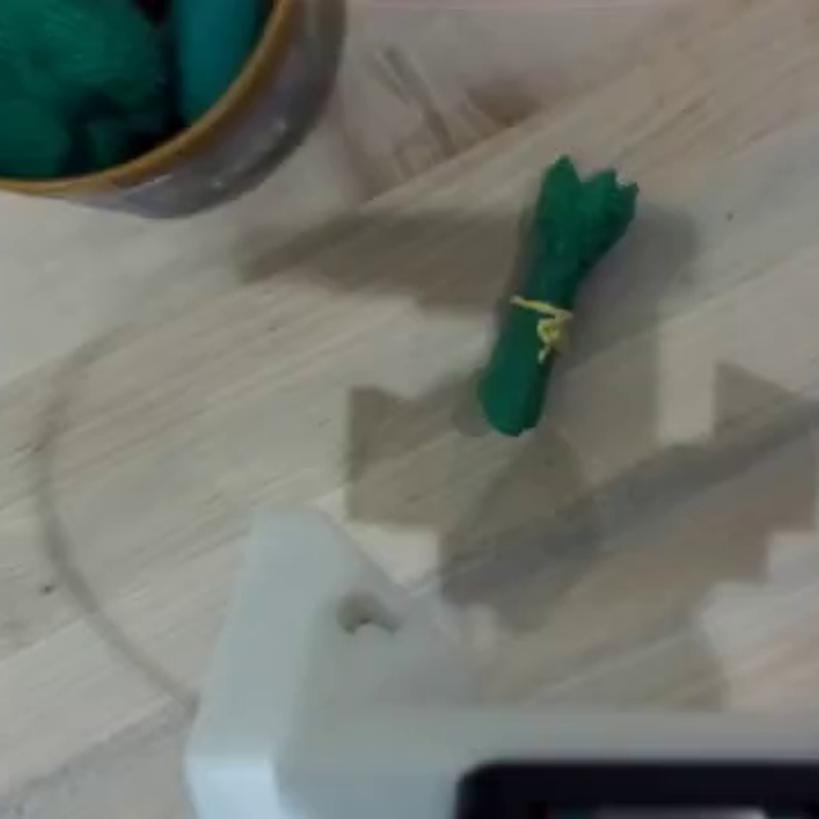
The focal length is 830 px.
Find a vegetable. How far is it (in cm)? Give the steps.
Location: (551, 292)
Edge pixels: (513, 434), (594, 174)
Span in the image = √((594 − 513)² + (434 − 174)²) = 272 px
True span ≈ 9.5 cm
Distance from the camera = focal length × true span / span in the image = 830 × 9.5 / 272 = 29.0 cm
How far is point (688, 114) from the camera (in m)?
0.31
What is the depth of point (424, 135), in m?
0.31
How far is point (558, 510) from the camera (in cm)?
32.5
